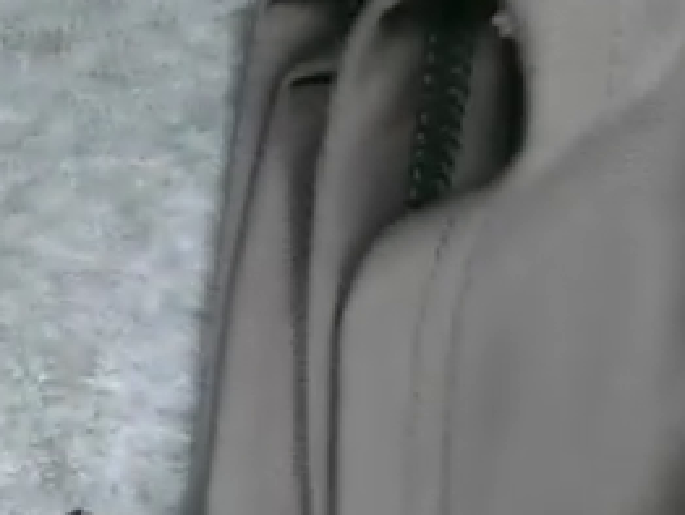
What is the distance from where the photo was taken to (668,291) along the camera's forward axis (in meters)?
0.17

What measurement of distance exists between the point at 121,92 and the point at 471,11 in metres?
0.04

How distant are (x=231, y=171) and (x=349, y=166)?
1.5 cm

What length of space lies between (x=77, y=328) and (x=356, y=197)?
3.9 centimetres

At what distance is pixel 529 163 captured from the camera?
6.07 inches

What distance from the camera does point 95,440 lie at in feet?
0.49

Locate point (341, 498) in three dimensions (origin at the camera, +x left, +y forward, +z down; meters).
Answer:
(0.000, 0.162, 0.033)

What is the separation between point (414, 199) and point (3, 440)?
0.06 meters

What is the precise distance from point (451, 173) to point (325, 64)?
21 millimetres

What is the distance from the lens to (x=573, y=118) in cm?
15.4

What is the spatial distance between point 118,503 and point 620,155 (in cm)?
7.9

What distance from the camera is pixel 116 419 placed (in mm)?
150

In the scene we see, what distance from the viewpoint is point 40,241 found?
14.2cm

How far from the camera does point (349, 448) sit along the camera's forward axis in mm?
161

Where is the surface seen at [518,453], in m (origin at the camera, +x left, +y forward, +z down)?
(-0.025, 0.168, 0.027)

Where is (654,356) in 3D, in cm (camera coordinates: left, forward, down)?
(-4.2, 16.8, 1.4)

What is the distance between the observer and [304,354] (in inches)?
6.12

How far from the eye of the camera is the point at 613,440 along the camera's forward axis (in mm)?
171
